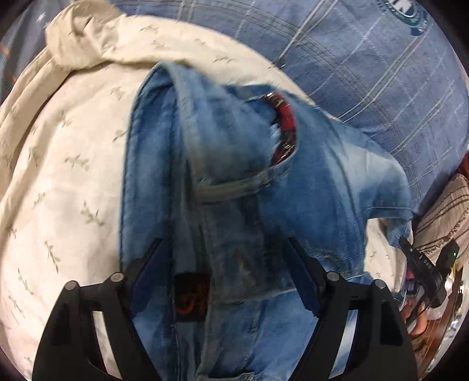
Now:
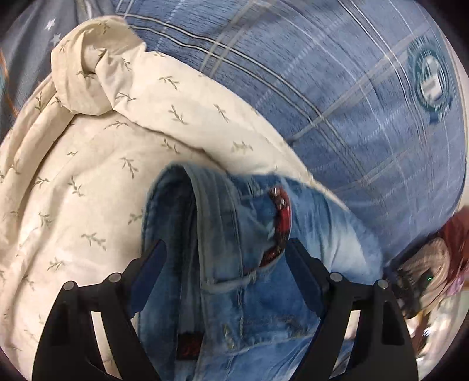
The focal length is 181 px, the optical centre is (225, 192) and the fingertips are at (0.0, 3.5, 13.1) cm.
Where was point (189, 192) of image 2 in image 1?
[174, 92]
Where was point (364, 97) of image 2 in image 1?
[334, 8]
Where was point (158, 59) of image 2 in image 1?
[138, 18]
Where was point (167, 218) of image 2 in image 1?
[154, 128]
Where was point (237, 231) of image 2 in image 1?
[231, 119]
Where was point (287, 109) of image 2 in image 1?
[264, 33]
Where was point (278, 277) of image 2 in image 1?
[298, 181]
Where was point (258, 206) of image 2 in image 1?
[253, 107]
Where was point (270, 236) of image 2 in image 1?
[275, 137]
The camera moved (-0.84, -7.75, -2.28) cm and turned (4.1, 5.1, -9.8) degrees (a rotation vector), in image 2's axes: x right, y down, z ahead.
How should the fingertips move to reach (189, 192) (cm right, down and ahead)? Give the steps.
Same point in image 1: (174, 92)
Lens distortion: too large to triangulate
Estimated depth ≈ 15.4 cm
Right of the camera = (x − centre x) × depth ÷ focal length = (189 − 225) × 15.4 ÷ 181 = -3.1 cm
Down from the camera = (y − centre y) × depth ÷ focal length = (192 − 192) × 15.4 ÷ 181 = 0.0 cm
From the fingertips = (right, down, depth) − fingertips = (-3.1, 0.0, 15.4) − (0.0, 3.5, 13.1) = (-3.1, -3.5, 2.3) cm
Between the fingers? no
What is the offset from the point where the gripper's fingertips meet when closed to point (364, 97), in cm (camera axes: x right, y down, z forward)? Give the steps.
Same point in image 1: (334, 8)
Lens distortion: too large to triangulate
Estimated depth ≈ 16.5 cm
Right of the camera ≈ 18.9 cm
Down from the camera ≈ -12.9 cm
From the fingertips = (right, down, depth) − fingertips = (18.9, -12.9, 16.5) − (0.0, 3.5, 13.1) = (18.9, -16.4, 3.4) cm
Between the fingers? no
